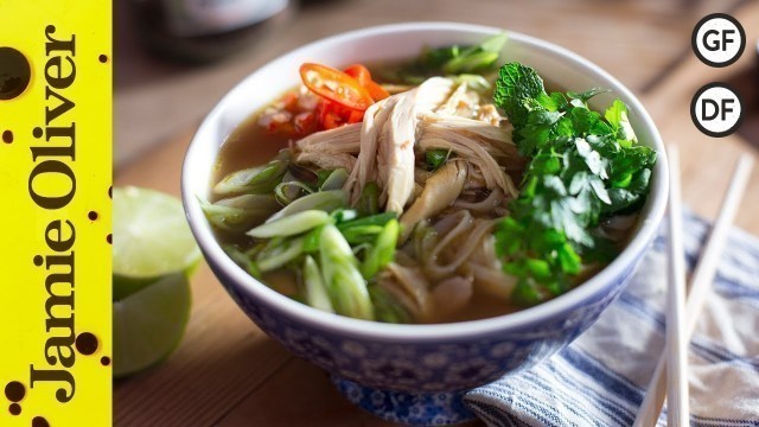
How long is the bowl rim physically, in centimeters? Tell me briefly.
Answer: It measures roughly 15cm.
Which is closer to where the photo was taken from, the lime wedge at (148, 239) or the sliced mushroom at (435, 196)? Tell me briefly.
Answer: Should be the sliced mushroom.
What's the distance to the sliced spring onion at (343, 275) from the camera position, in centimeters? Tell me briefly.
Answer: About 44cm.
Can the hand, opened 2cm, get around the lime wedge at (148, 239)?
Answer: no
